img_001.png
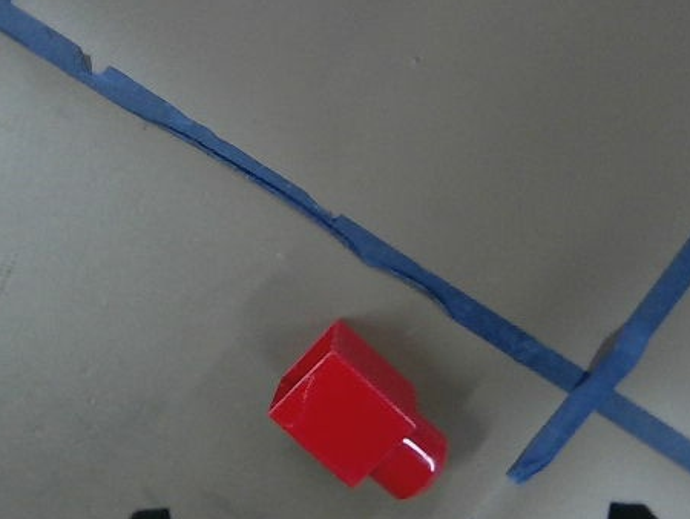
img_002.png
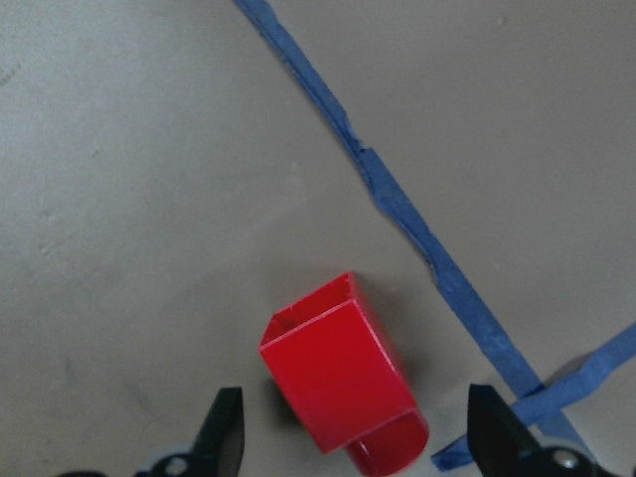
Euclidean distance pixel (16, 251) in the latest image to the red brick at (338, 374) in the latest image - 11.5 cm
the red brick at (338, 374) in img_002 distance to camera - 12.5 cm
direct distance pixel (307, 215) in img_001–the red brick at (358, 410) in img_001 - 6.5 cm
